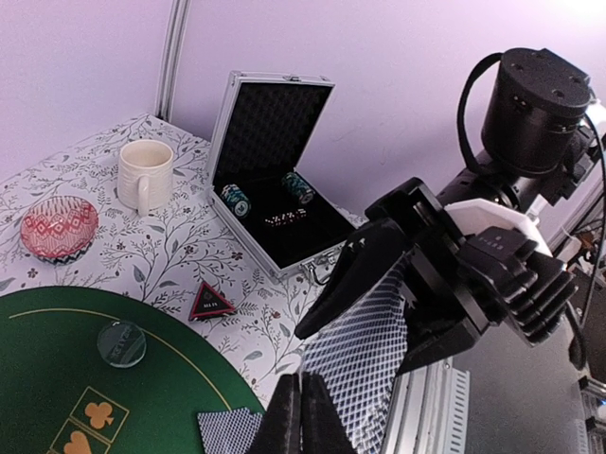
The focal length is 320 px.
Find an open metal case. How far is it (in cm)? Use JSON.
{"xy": [275, 170], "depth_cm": 63.8}
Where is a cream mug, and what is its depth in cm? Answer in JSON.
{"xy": [145, 174], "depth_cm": 44.9}
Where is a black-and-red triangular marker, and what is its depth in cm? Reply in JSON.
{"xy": [210, 303], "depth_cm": 40.5}
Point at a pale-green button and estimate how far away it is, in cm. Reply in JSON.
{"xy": [122, 342], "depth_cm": 32.0}
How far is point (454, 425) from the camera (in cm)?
36.7
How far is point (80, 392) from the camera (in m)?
0.261
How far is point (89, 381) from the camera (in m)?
0.274
